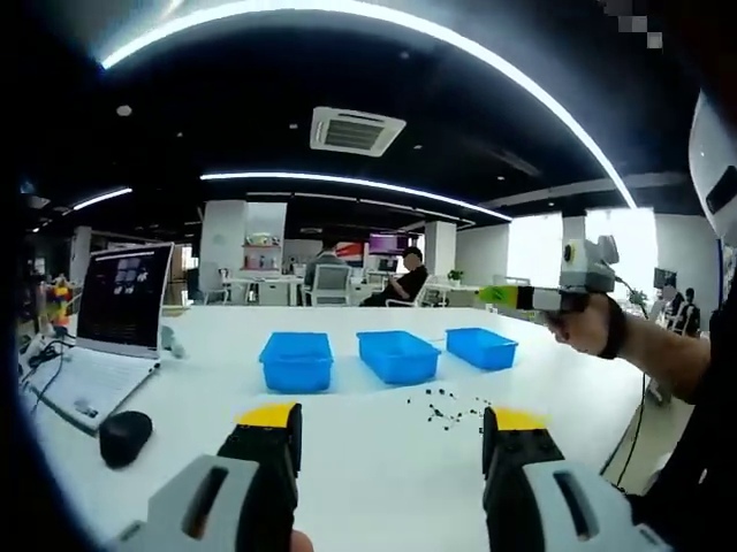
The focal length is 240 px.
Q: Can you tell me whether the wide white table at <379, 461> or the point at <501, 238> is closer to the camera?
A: the wide white table at <379, 461>
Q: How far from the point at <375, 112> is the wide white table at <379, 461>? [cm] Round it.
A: 259 cm
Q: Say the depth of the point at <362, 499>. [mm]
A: 159 mm
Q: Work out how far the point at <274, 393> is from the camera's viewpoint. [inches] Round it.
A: 13 in
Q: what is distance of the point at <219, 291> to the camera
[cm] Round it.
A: 235 cm
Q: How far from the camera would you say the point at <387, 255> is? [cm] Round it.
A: 366 cm
